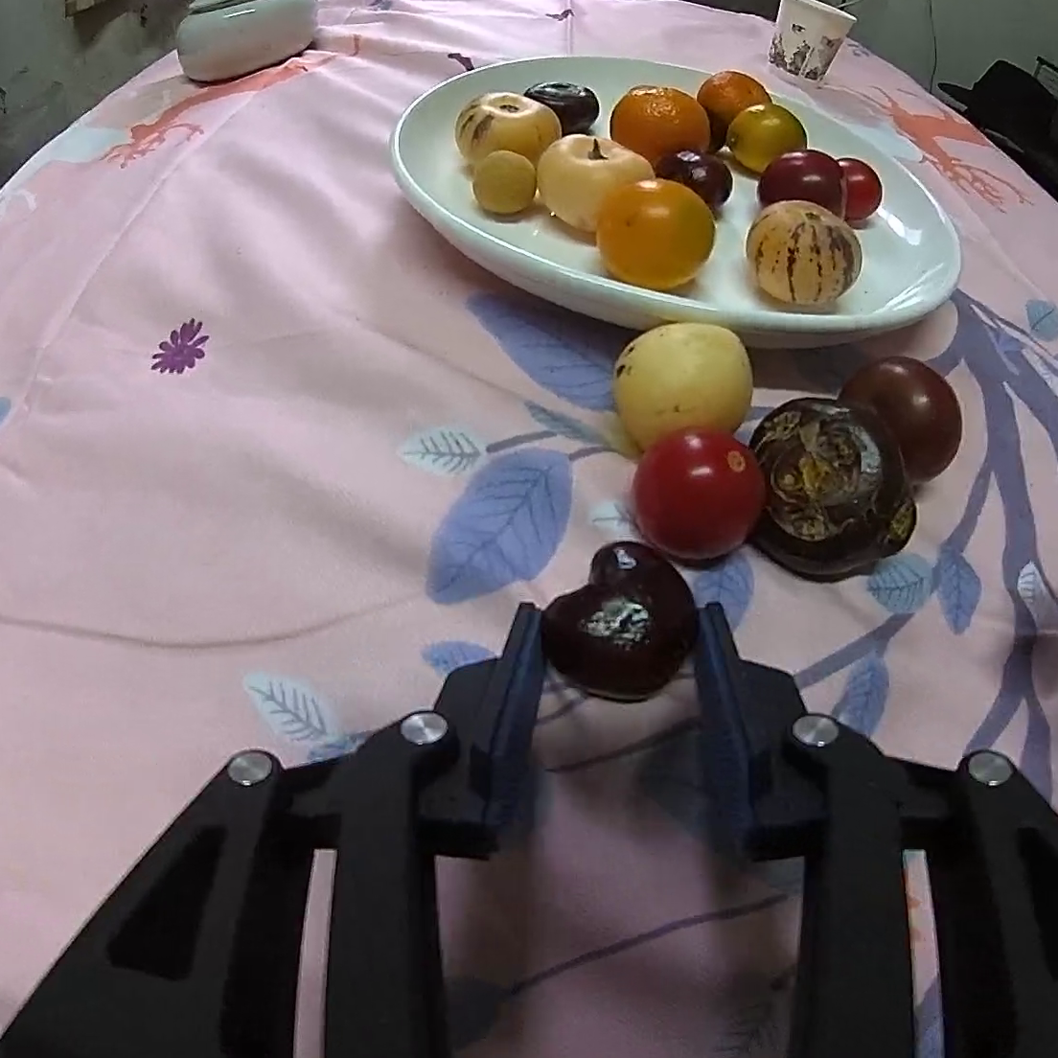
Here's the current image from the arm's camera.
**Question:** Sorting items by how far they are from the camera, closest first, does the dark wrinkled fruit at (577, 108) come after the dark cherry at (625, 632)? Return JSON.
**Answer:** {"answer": "yes"}

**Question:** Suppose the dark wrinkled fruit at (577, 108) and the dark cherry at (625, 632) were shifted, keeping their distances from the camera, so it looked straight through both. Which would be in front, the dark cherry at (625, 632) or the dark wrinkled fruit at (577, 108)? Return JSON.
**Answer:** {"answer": "the dark cherry"}

